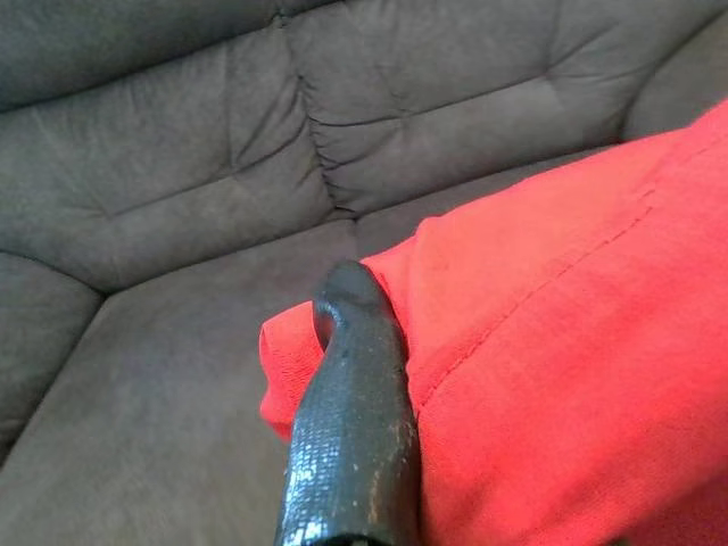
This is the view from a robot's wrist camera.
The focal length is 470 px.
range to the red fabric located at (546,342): 2.3 in
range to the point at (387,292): 3.6 in
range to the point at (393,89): 27.9 in
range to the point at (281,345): 3.9 in
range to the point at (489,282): 2.8 in
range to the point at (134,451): 19.4 in
